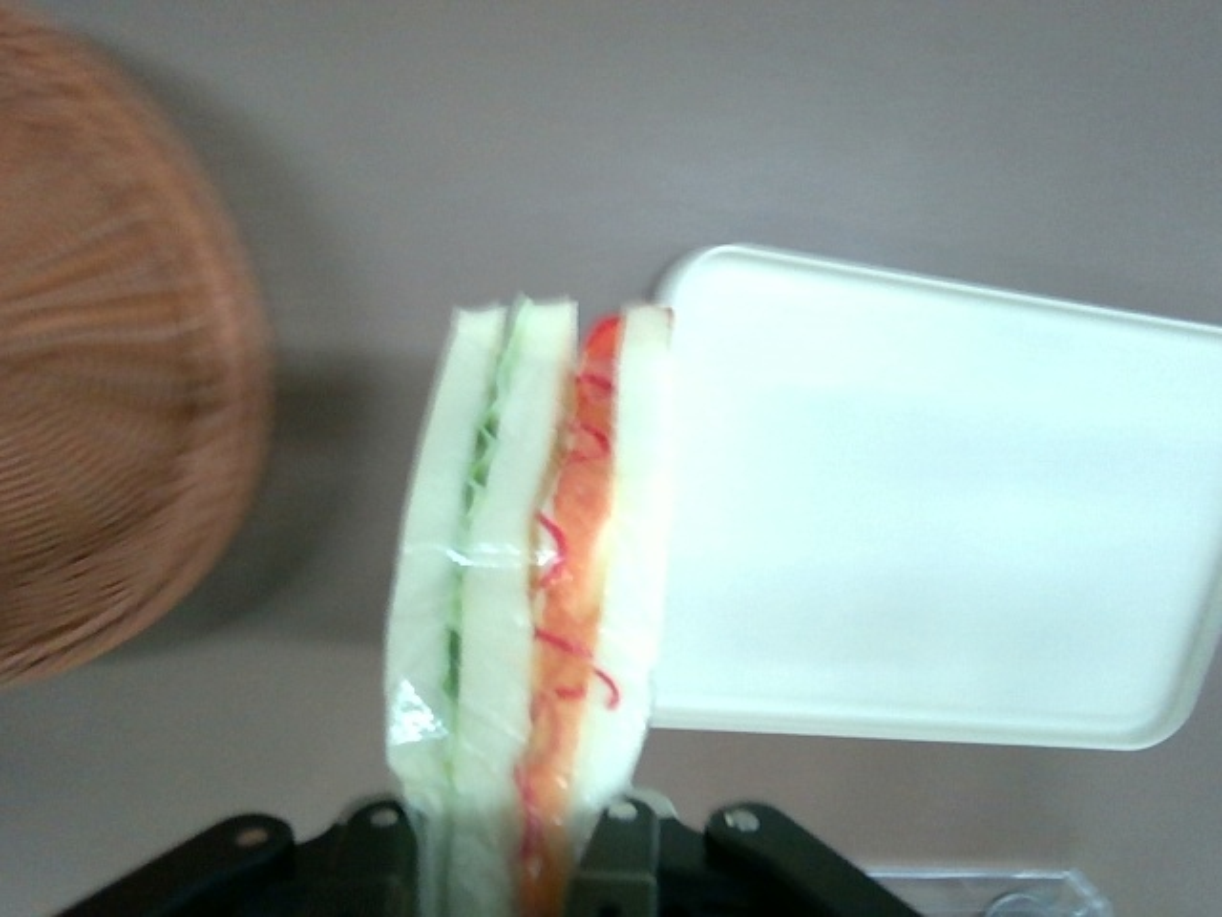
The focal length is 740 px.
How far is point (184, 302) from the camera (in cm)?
33.0
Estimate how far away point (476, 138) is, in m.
0.348
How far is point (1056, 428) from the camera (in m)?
0.420
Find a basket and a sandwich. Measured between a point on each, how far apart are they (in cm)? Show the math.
Basket: pixel (134, 333), depth ≈ 33.0 cm
Sandwich: pixel (524, 631), depth ≈ 12.7 cm
Offset in the image plane ≈ 21.9 cm
Depth offset = 33.0 - 12.7 = 20.3 cm
Total distance = sqrt(offset in the image plane^2 + depth offset^2) = sqrt(21.9^2 + 20.3^2) = 29.9 cm
